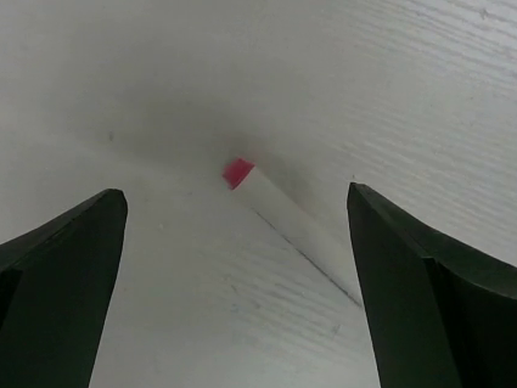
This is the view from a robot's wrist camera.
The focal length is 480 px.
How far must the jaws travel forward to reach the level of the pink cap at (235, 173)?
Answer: The pink cap at (235, 173): 0.029 meters.
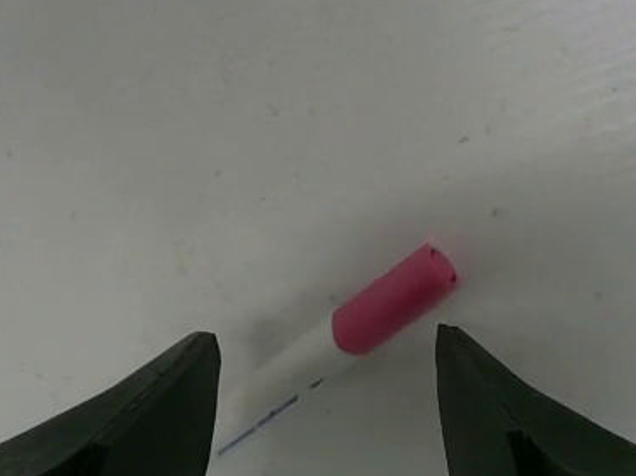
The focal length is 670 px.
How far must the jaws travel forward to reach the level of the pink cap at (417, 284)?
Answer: The pink cap at (417, 284): 0.012 meters.
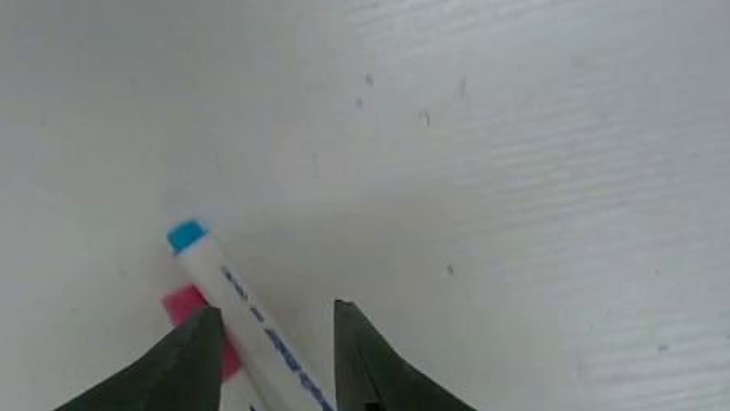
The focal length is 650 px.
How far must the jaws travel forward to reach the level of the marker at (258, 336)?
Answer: The marker at (258, 336): 0.023 meters.
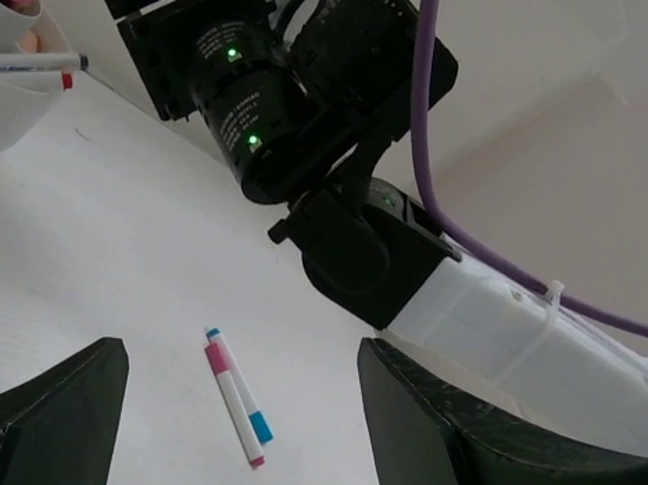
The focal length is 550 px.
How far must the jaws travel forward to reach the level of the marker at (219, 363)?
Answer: The marker at (219, 363): 0.191 meters.
